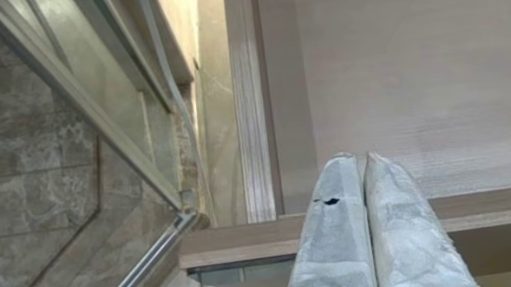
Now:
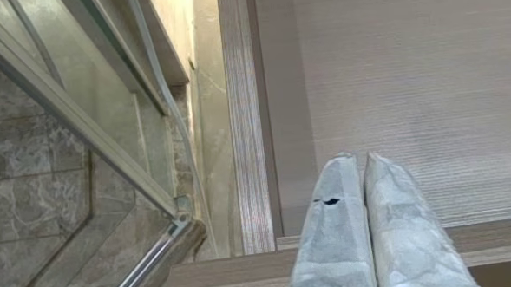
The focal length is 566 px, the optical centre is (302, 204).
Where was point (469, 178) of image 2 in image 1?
[461, 167]
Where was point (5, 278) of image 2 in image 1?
[16, 270]
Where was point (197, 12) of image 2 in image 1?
[201, 14]
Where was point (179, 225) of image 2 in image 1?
[184, 217]
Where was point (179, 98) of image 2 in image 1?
[185, 95]
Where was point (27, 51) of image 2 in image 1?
[48, 45]
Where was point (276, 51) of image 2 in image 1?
[278, 48]
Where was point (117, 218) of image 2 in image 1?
[124, 211]
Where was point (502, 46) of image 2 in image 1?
[492, 43]
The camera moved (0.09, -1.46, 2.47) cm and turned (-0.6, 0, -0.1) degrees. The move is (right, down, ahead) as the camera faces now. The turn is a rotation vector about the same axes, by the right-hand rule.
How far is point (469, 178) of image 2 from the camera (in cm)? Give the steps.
Same point in image 1: (461, 167)
Lens distortion: small
Corrected for the turn = (461, 167) rotated by (0.6, 0, 0.1) degrees = (461, 161)
Parallax in y = 161 - 178 = -17 px
Pixels from centre = 161 - 204 = -43 px
Depth = (focal length · move down - pixels from centre · move ahead) / parallax = (566 · (-1.46) - (-43) · 2.47) / (-17) = (-826.36 - (-106.21)) / (-17) = -720.15 / (-17) = 42.4 cm
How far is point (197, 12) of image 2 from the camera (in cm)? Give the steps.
Same point in image 1: (201, 14)
Lens distortion: small
Corrected for the turn = (201, 14) rotated by (0.6, 0, 0.1) degrees = (201, 7)
Parallax in y = 7 - 12 = -5 px, too small to triangulate
Estimated depth ≈ 76.9 cm
